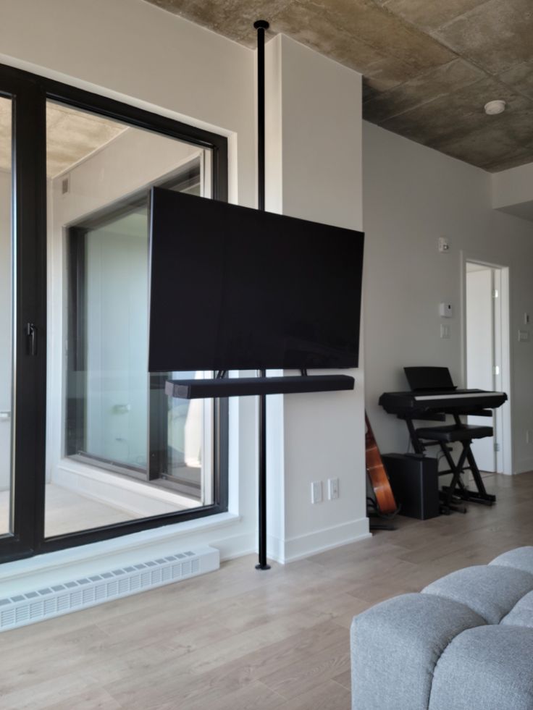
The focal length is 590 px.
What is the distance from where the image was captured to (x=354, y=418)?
3721 mm

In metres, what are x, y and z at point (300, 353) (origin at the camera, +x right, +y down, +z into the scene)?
(0.19, -0.01, 3.20)

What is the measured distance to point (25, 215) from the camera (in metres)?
2.70

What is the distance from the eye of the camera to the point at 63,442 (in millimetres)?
2924

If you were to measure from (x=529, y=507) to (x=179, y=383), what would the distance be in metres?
3.22

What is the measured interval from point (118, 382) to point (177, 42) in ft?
6.01

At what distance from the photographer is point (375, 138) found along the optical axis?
183 inches

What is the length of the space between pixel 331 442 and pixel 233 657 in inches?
62.0

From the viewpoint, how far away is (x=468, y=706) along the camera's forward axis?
1.24m

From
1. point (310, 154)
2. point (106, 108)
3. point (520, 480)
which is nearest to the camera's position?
point (106, 108)

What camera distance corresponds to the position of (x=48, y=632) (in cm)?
244

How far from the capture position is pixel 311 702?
1933mm

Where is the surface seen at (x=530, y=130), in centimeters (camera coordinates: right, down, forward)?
(215, -183, 484)

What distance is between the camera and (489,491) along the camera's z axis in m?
5.21

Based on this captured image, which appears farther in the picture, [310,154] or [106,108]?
[310,154]

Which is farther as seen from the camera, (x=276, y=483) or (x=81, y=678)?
(x=276, y=483)

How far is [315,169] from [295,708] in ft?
9.15

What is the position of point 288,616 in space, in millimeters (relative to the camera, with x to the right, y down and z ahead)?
(96, 1134, 2580)

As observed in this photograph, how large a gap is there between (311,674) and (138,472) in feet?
4.95

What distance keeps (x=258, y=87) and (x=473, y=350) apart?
13.4 feet

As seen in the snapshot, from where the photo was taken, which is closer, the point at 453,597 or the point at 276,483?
the point at 453,597

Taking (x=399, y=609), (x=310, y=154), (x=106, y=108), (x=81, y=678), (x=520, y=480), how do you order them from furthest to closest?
(x=520, y=480)
(x=310, y=154)
(x=106, y=108)
(x=81, y=678)
(x=399, y=609)

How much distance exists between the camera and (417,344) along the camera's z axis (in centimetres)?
492
